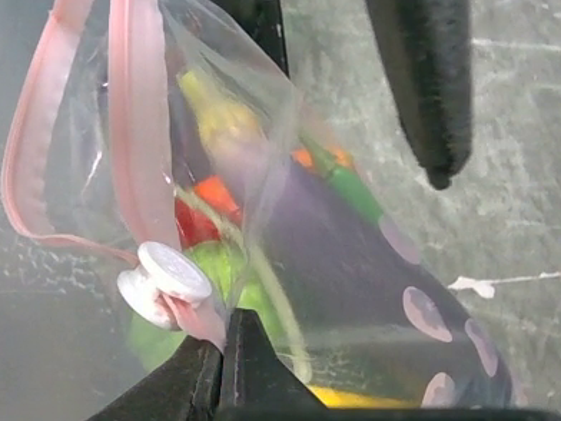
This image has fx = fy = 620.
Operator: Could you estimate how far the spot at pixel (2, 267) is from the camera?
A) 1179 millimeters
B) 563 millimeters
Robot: B
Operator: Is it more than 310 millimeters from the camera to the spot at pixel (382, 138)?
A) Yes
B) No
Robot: A
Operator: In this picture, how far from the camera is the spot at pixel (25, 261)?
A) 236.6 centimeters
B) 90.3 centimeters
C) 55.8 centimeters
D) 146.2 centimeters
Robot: C
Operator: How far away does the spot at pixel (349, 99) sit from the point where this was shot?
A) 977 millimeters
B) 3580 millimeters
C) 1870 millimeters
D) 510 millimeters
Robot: D
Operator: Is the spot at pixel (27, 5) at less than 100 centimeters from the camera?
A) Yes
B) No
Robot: A
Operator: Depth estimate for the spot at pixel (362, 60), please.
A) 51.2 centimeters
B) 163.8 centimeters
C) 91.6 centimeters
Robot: A
